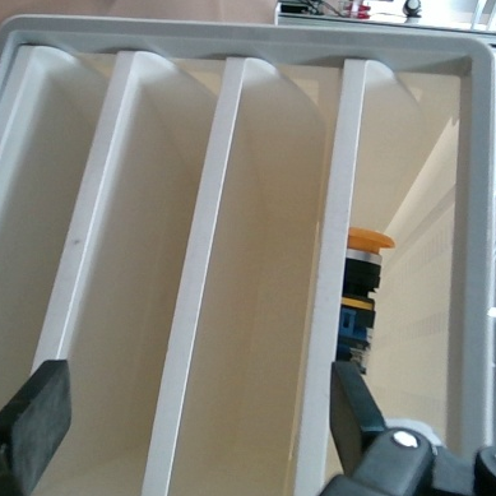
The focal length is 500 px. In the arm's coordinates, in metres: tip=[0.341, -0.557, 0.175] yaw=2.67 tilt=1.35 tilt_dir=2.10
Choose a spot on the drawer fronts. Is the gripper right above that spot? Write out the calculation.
Drawer fronts: pixel (202, 265)
Where the gripper would land: left of the image
Gap right in the image ~ 0.084 m
Gap up in the image ~ -0.024 m
Image right, in the arm's axes = (cos(yaw), sin(yaw)) = (cos(2.67), sin(2.67)) = (-0.891, 0.454)
Image up, in the arm's axes = (-sin(yaw), cos(yaw)) = (-0.454, -0.891)
Move = gap right * image right + gap up * image up = 0.084 * (-0.891, 0.454) + (-0.024) * (-0.454, -0.891) = (-0.064, 0.060) m
Goal = tip + move = (0.341, -0.557) + (-0.064, 0.060) = (0.277, -0.497) m
Distance to move = sqrt((-0.064)**2 + 0.060**2) = 0.088 m
Lined up (within 0.02 m)? 0.088 >= 0.02, so no
